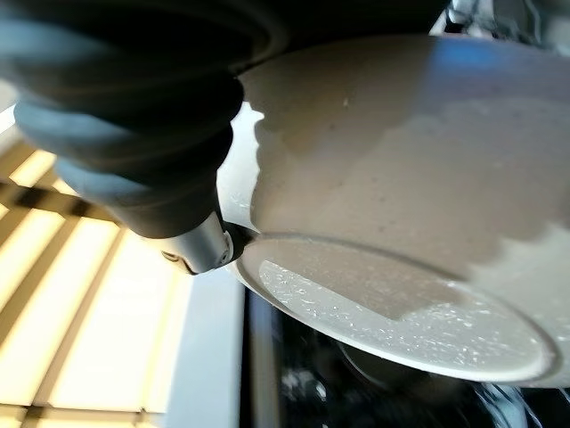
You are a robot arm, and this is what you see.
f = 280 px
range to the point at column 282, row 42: 6 cm
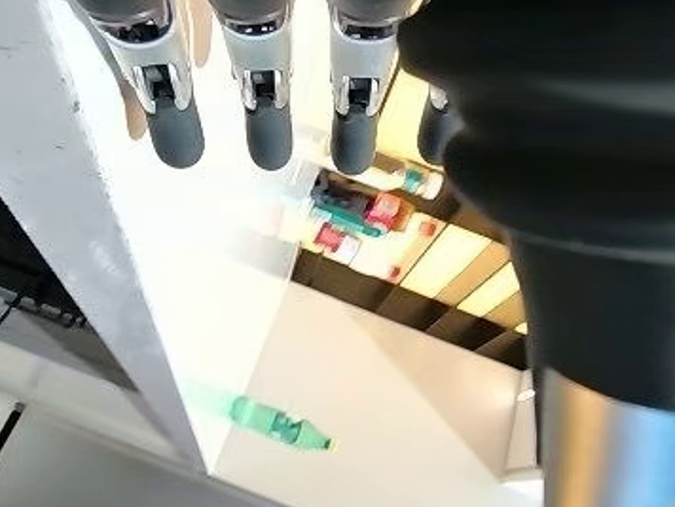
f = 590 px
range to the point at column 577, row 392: 9 cm
